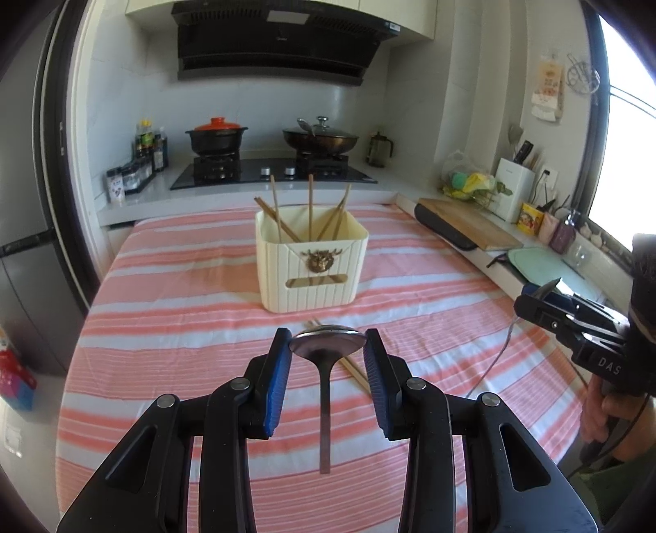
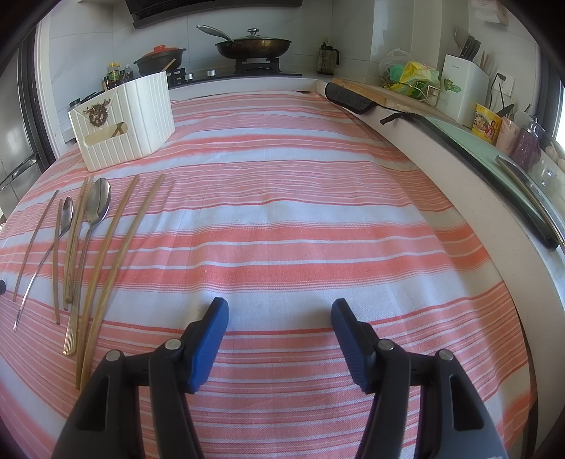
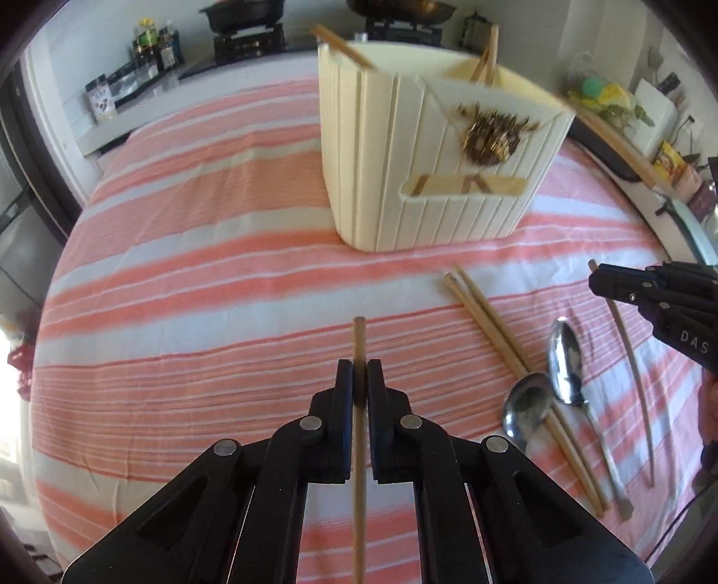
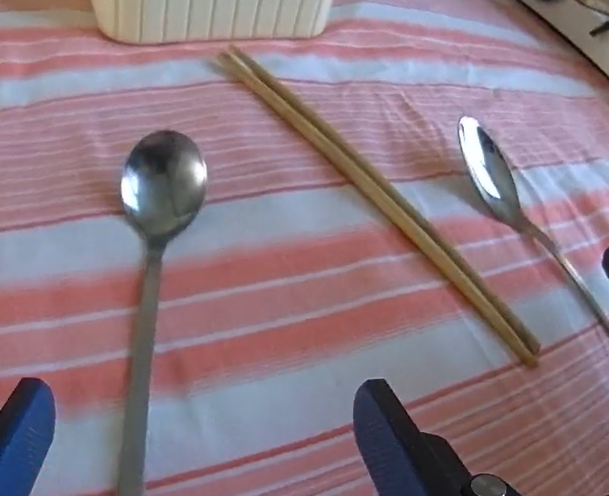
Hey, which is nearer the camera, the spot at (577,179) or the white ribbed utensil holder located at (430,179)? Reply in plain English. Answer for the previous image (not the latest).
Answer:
The white ribbed utensil holder located at (430,179) is nearer the lens.
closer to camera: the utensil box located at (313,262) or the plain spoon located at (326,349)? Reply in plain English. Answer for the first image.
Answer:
That's the plain spoon.
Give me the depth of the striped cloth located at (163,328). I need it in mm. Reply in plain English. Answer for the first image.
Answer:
323 mm, roughly.
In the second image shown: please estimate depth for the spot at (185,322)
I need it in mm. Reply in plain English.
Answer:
It's roughly 113 mm from the lens.
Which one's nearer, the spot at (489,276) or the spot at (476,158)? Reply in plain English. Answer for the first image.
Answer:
The spot at (489,276), by the look of it.
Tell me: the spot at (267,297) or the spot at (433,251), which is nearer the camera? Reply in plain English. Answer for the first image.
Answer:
The spot at (267,297) is nearer.
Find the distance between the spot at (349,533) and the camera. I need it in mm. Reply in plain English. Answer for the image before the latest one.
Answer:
Estimated at 104 mm.
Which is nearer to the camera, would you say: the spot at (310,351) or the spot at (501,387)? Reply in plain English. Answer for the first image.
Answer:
The spot at (310,351) is closer to the camera.
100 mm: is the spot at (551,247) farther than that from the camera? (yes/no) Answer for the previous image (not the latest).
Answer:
Yes
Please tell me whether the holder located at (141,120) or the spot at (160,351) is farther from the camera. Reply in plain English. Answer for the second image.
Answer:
Probably the holder located at (141,120).
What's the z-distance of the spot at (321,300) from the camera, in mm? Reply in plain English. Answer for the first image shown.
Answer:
Looks like 399 mm.
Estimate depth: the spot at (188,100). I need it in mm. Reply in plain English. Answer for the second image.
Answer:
I'd estimate 543 mm.
